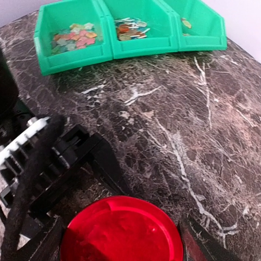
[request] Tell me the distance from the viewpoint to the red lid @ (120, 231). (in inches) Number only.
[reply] 3.4
